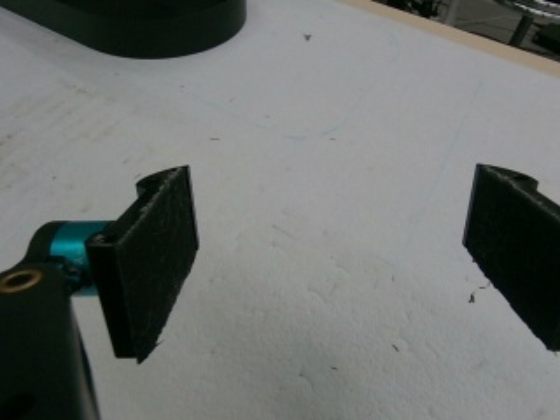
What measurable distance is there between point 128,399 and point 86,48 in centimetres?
26.3

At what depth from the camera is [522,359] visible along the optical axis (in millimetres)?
158

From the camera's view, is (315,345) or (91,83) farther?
(91,83)

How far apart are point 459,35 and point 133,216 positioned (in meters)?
0.378

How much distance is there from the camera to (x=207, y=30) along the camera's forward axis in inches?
11.43

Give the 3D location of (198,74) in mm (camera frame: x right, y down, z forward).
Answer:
(-59, -99, 281)

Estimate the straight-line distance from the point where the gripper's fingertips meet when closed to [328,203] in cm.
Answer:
9.8

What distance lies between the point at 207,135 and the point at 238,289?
108 millimetres

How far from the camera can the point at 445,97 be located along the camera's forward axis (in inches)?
10.92

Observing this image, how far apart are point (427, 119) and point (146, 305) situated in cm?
23.5

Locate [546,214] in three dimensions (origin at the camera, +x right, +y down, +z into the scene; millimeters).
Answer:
(58, 1, 79)

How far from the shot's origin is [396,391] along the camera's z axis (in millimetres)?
149

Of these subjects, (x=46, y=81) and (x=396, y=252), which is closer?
(x=396, y=252)

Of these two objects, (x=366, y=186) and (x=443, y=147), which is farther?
(x=443, y=147)

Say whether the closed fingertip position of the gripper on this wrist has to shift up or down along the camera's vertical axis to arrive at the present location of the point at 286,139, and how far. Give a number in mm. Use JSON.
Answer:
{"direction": "up", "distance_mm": 51}

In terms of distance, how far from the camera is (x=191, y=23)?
28.0 centimetres

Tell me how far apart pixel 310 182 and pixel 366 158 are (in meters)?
0.042

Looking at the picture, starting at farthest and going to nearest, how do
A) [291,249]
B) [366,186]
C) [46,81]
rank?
[46,81] > [366,186] > [291,249]

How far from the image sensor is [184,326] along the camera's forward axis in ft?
0.538

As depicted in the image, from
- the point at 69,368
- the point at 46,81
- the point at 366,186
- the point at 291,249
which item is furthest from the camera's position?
the point at 46,81

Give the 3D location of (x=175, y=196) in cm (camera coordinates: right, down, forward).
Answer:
(-2.7, -0.3, 10.1)

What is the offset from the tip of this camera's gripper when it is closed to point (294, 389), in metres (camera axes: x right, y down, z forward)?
(-0.009, 0.064, 0.038)

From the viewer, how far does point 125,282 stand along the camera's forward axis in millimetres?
76

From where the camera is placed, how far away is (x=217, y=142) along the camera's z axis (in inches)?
9.30

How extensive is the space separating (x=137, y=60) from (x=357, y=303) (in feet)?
0.788

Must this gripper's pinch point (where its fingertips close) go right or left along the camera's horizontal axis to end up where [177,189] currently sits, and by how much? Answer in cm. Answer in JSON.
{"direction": "left", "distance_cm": 4.2}

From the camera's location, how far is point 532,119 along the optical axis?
10.42 inches
